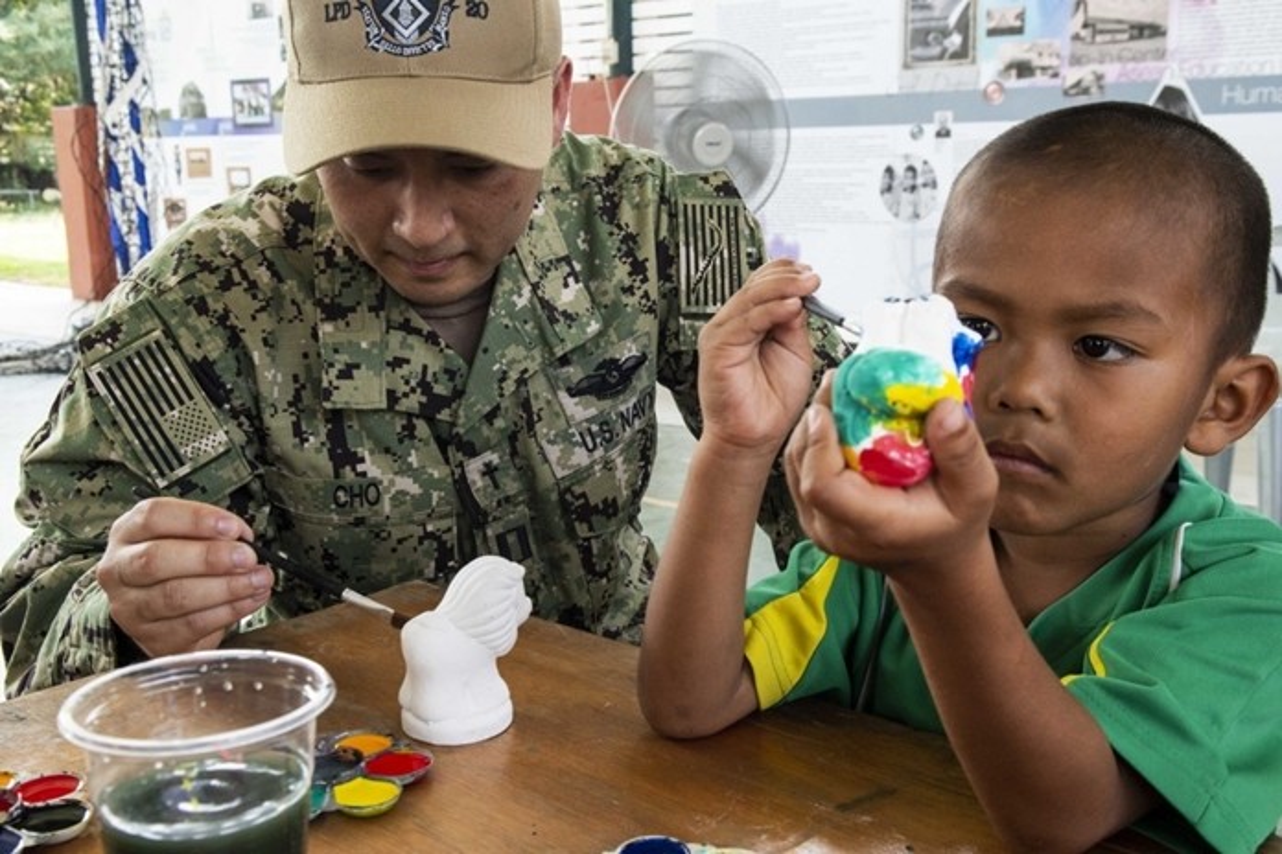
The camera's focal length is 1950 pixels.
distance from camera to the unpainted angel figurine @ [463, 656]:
38 inches
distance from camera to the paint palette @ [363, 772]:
36 inches
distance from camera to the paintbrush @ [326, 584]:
42 inches
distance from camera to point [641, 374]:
53 inches
